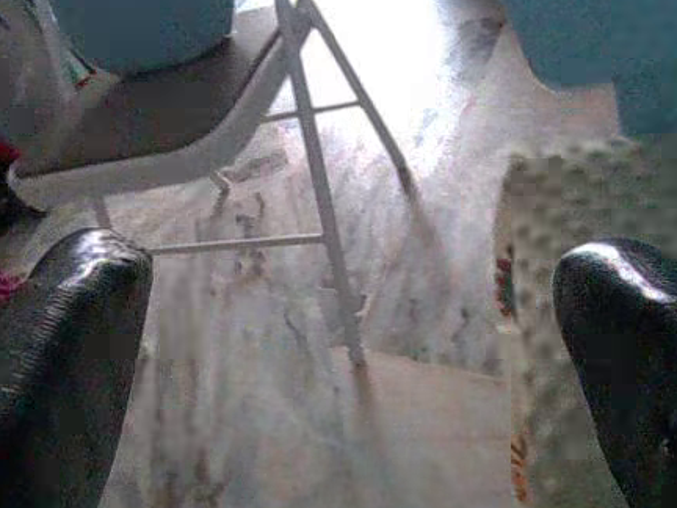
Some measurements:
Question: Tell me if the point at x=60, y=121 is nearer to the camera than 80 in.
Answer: yes

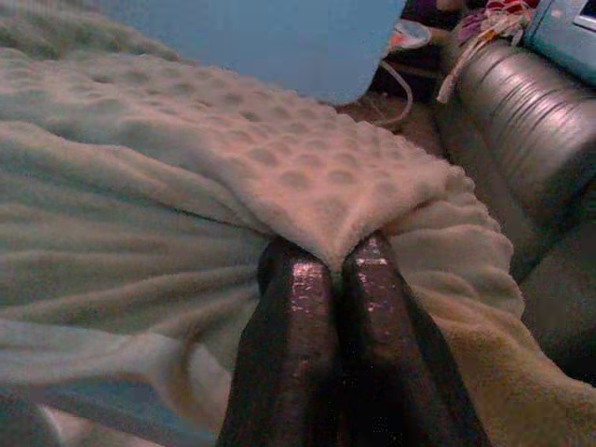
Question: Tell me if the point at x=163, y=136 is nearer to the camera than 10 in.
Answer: yes

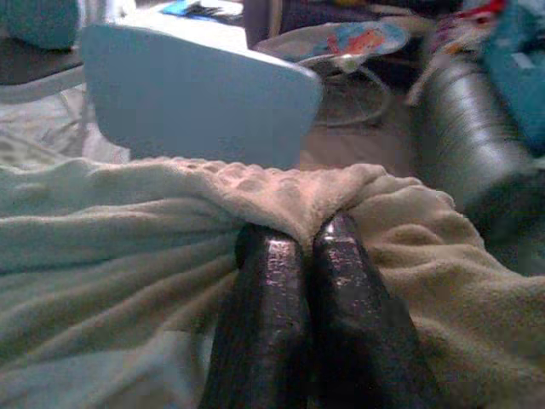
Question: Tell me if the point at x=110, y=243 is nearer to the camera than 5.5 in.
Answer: yes

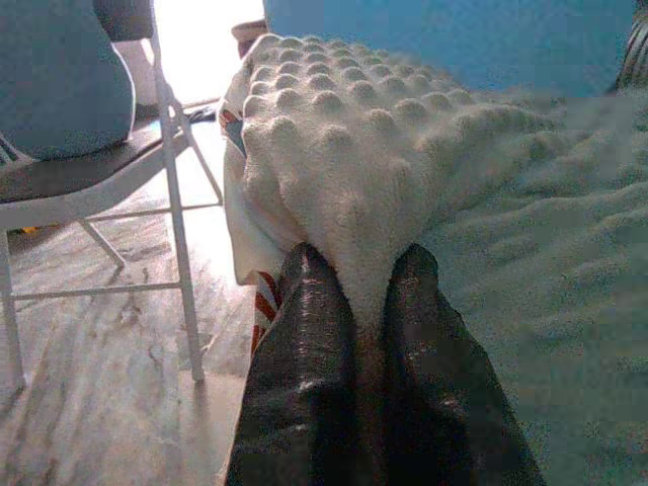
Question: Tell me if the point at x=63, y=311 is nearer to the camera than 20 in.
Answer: no

